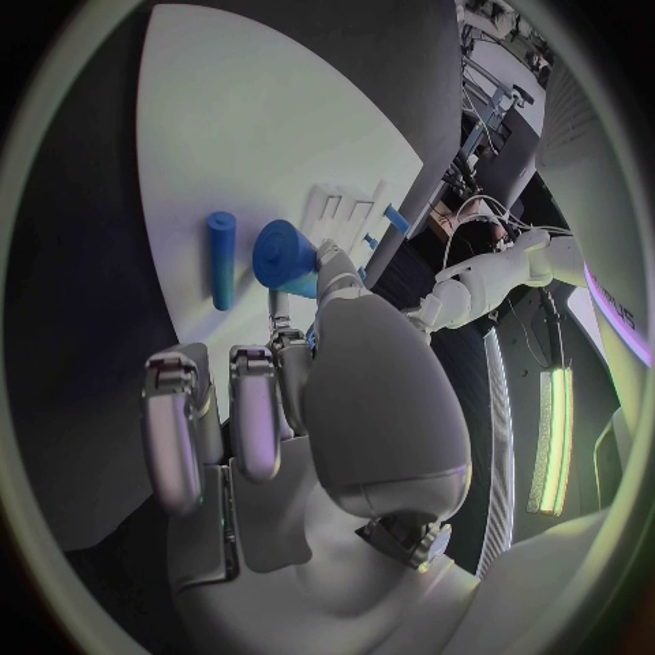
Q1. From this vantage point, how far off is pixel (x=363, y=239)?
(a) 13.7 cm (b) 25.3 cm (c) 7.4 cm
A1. b

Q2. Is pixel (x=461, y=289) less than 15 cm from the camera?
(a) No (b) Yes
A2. a

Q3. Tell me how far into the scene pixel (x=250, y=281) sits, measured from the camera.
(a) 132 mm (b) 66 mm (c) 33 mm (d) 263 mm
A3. a

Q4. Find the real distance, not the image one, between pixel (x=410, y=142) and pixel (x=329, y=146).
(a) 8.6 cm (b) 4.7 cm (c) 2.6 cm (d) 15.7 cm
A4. d

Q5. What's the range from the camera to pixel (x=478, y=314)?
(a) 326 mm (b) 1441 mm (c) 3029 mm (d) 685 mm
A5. a

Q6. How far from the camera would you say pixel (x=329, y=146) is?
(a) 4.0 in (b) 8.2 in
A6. a

